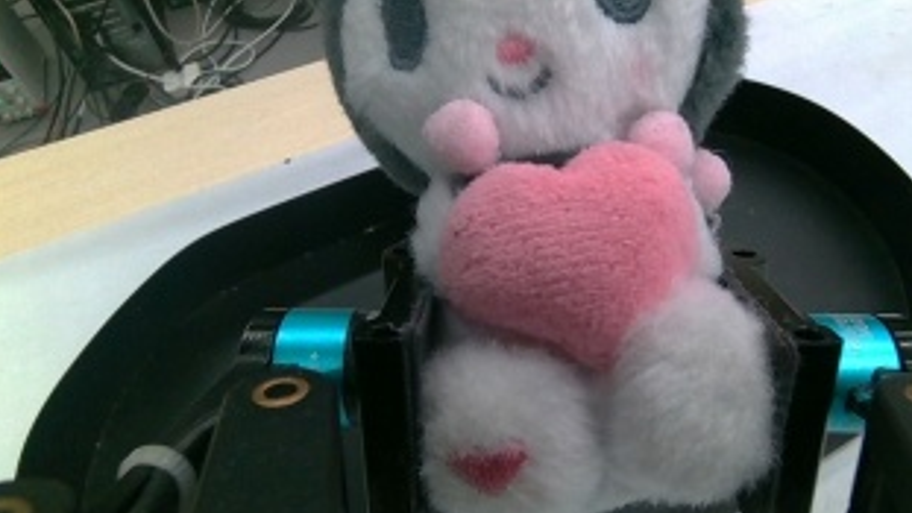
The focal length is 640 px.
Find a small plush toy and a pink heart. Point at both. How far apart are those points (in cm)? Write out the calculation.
Small plush toy: at (535, 21), depth: about 8.1 cm
Pink heart: at (570, 241), depth: about 7.3 cm
Difference across the image: about 2.8 cm
Depth difference = 8.1 - 7.3 = 0.8 cm
Distance = sqrt(difference across the image^2 + depth difference^2) = sqrt(2.8^2 + 0.8^2) = 2.9 cm
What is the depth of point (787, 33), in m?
0.324
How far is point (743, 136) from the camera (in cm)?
27.5
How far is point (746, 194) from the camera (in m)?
0.261
